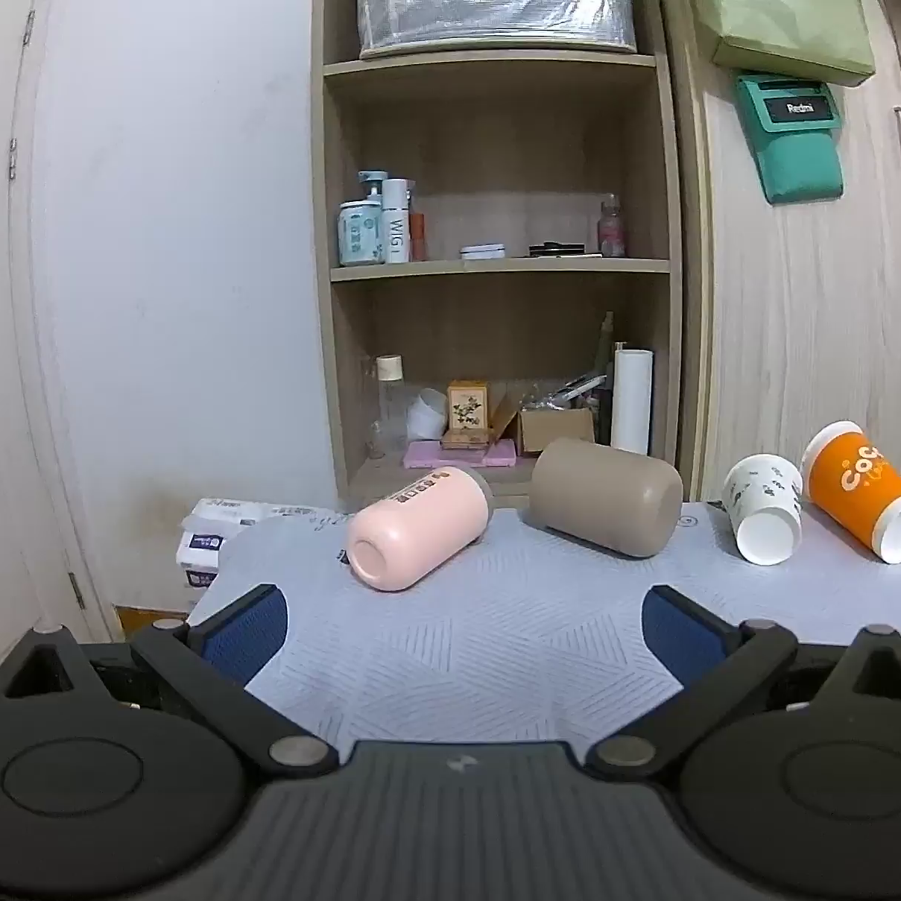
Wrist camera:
The real width of the pink tumbler is roughly 59mm.
Of the pink tumbler and the pale blue-grey patterned cloth, nearest the camera position is the pale blue-grey patterned cloth.
